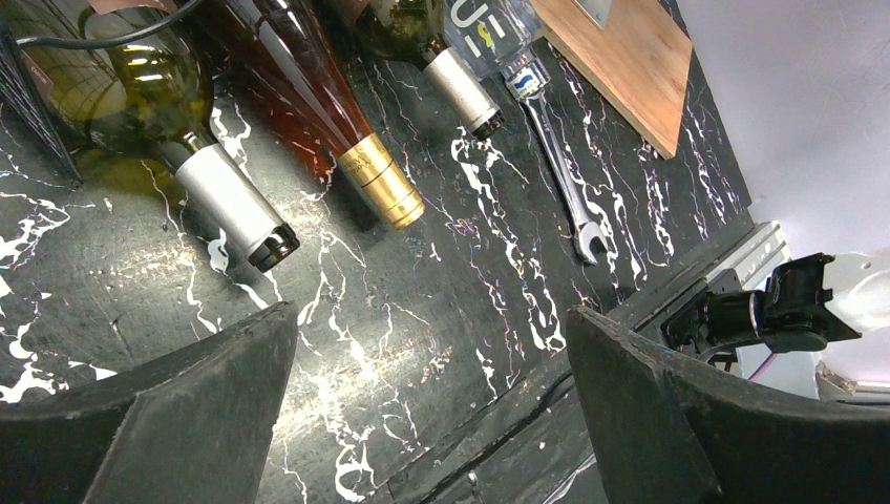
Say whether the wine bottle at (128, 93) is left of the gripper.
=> yes
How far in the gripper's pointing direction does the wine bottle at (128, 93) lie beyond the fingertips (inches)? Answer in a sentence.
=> The remaining forward travel before the fingers are even with the wine bottle at (128, 93) is 4.4 in.
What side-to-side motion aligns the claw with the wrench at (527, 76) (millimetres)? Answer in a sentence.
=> Lining my fingers up with the wrench at (527, 76) takes a sideways move of 77 mm to the right.
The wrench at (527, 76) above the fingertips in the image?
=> Yes.
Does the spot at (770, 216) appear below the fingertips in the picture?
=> No.
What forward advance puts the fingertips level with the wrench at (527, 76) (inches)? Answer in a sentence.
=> In the gripper's forward direction, the gap from the tips to the wrench at (527, 76) measures 10.8 in.
